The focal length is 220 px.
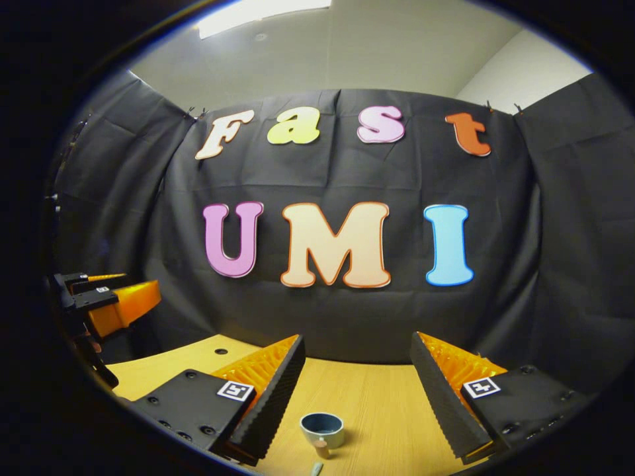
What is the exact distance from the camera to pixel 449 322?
0.581 metres

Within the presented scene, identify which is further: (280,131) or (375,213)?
(280,131)

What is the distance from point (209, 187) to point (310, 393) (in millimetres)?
895

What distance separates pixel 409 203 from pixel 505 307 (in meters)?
0.588

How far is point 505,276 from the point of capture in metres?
0.534

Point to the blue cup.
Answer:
(322, 428)

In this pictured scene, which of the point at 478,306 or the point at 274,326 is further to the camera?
the point at 274,326

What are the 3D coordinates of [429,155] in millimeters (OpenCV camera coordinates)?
(424, -381, 698)

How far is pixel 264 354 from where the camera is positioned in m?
0.111

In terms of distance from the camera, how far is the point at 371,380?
517mm

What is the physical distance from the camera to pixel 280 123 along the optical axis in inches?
32.06

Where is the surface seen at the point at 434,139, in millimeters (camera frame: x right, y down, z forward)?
(463, -476, 702)

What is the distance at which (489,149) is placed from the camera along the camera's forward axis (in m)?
0.655

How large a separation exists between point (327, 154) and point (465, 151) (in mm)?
593

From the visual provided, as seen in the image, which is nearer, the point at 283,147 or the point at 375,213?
the point at 375,213

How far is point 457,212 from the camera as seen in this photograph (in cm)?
62.4

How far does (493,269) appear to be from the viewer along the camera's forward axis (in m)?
0.548

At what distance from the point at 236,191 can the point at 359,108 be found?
66.7 centimetres
